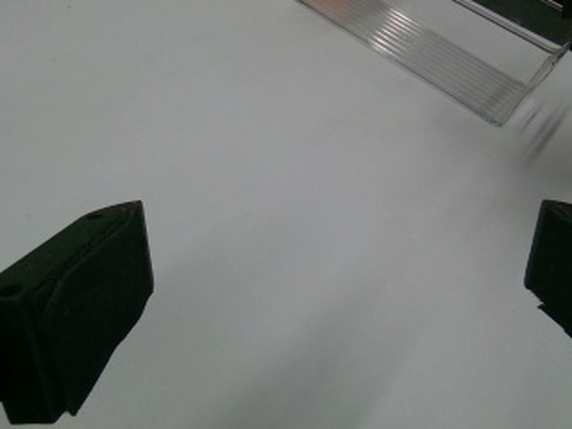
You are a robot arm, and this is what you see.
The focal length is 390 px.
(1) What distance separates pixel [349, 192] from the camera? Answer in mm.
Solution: 252
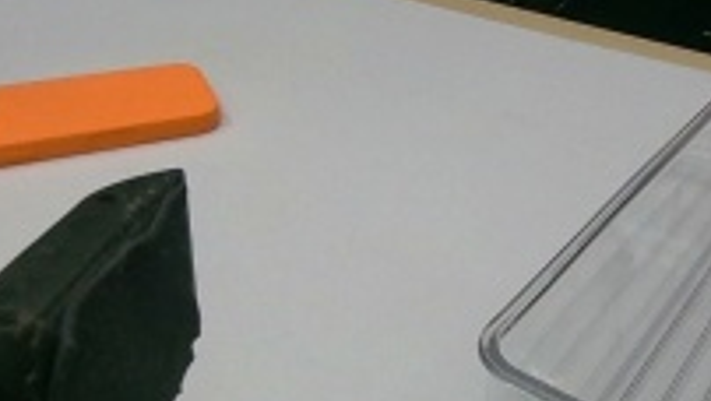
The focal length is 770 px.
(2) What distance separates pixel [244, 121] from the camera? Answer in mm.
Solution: 398
